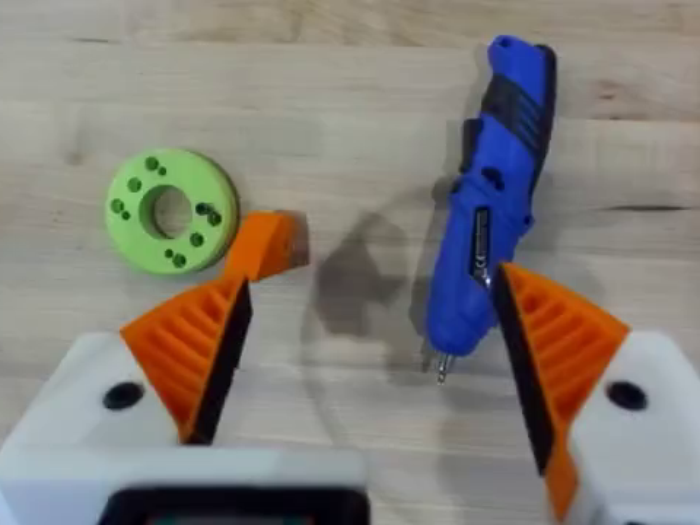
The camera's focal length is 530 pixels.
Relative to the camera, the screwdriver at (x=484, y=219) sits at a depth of 32 centimetres.
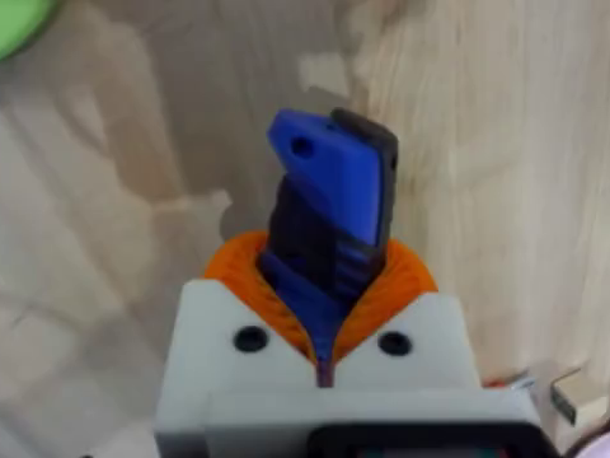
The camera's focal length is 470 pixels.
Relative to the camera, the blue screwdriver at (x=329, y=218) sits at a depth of 16 centimetres.
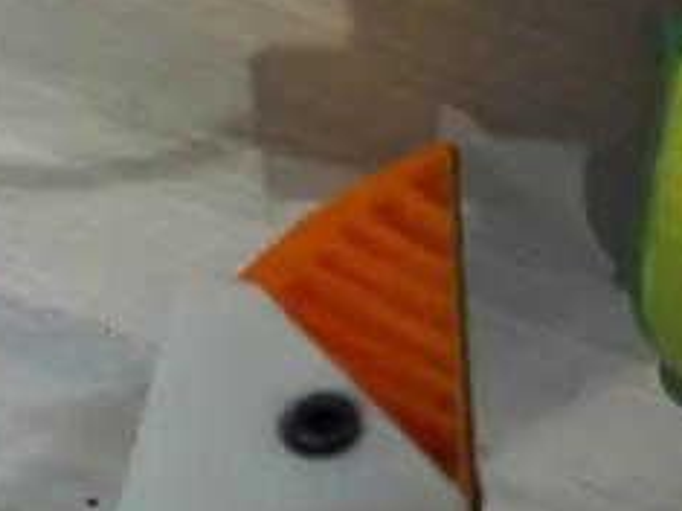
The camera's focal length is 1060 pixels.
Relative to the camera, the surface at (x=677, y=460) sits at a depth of 24 centimetres.
